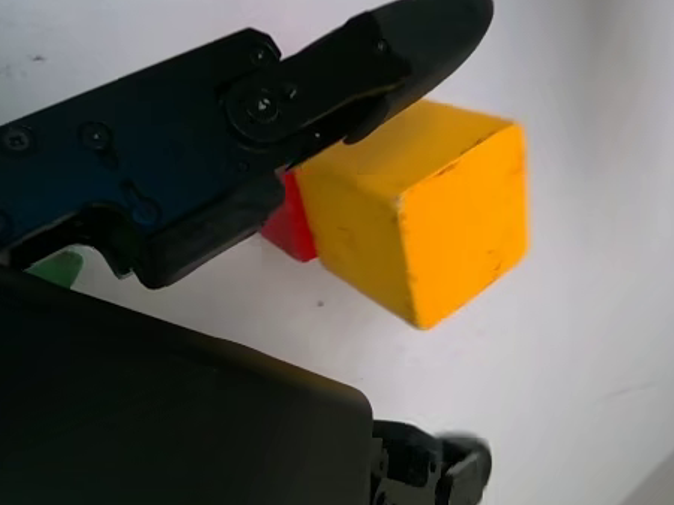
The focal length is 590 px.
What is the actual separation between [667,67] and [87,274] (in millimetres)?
381

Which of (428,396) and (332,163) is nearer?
(332,163)

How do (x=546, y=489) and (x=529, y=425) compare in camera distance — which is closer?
(x=529, y=425)

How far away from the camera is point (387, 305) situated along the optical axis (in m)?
0.174

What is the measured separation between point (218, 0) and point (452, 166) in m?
0.105

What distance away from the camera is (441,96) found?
0.274 meters

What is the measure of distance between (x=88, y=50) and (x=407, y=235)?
115 mm

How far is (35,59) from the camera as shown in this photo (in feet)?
0.560

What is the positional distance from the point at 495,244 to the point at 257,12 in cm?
11.6

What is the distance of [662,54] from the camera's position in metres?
0.380

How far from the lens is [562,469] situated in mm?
549

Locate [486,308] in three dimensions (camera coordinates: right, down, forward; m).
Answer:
(0.092, 0.035, 0.367)

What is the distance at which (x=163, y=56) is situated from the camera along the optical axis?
193mm

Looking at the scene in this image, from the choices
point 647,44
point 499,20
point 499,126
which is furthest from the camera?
point 647,44

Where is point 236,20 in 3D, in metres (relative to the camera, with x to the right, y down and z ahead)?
(-0.035, -0.081, 0.203)

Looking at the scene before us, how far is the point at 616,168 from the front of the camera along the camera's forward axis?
397 millimetres

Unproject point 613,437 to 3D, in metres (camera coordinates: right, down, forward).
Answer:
(0.279, 0.186, 0.598)

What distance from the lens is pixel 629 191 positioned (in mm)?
422

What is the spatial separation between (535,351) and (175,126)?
395mm

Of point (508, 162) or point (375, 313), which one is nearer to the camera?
point (508, 162)

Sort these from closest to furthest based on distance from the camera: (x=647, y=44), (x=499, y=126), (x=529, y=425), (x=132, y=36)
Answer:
(x=499, y=126) < (x=132, y=36) < (x=647, y=44) < (x=529, y=425)

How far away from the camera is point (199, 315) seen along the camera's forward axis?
242 millimetres

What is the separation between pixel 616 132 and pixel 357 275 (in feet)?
0.912
